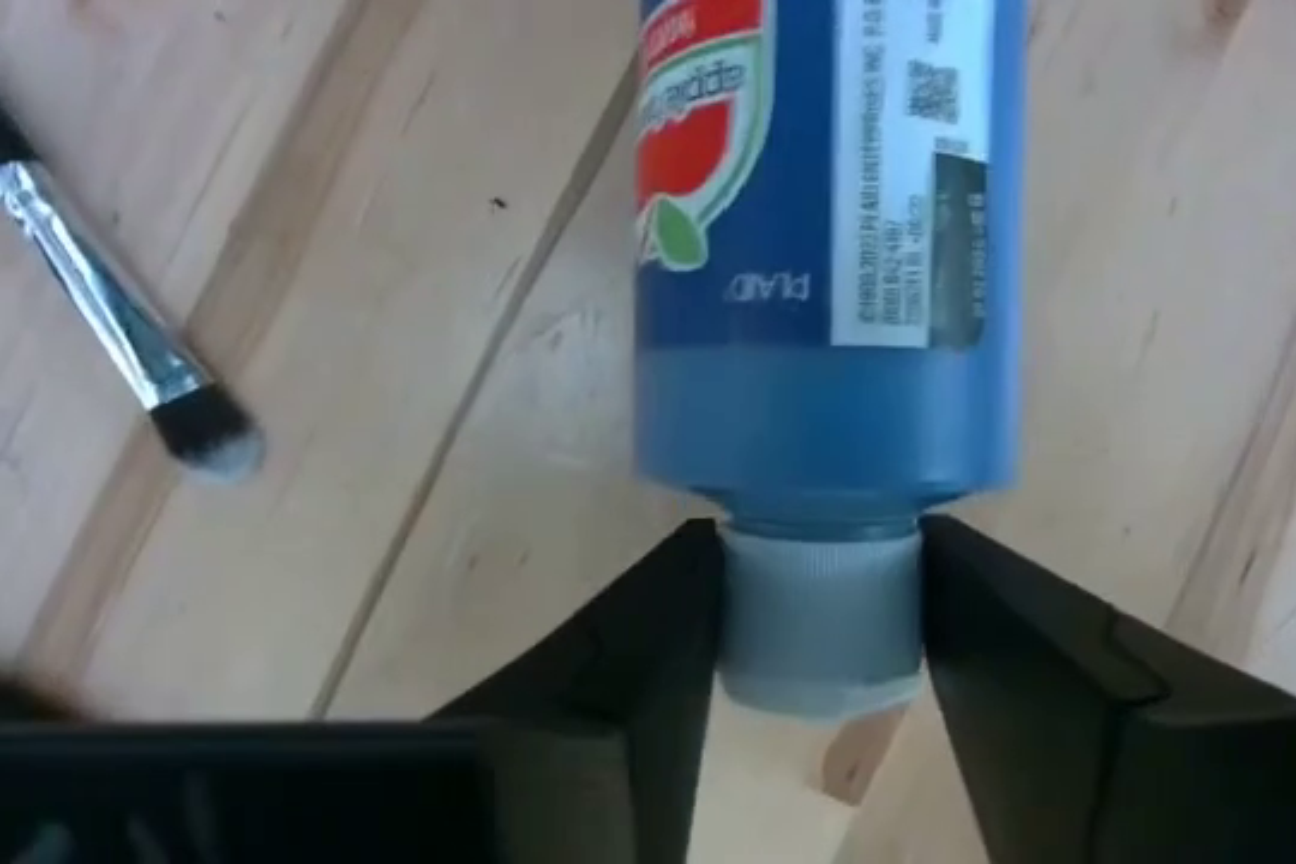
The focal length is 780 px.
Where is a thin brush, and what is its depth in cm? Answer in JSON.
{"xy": [212, 435], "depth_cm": 12.1}
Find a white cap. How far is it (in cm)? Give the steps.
Position in the image: (824, 598)
Edge pixels: (819, 718), (823, 543)
Apparent span = √((823 − 819)² + (718 − 543)²) = 175 px
Actual span ≈ 2.1 cm
Distance = focal length × actual span / apparent span = 780 × 2.1 / 175 = 9.4 cm
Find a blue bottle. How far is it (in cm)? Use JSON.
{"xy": [836, 106], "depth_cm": 8.0}
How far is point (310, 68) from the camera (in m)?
0.122
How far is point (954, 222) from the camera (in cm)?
8.4
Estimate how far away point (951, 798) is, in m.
0.132
